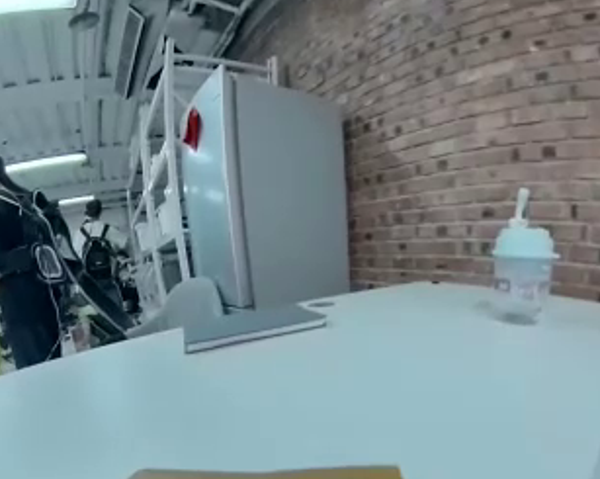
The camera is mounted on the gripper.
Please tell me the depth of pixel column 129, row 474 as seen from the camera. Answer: ~139 mm
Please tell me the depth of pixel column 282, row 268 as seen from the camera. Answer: ~1142 mm
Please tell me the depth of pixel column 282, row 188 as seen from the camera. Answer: ~1170 mm
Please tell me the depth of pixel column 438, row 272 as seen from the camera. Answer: ~1038 mm
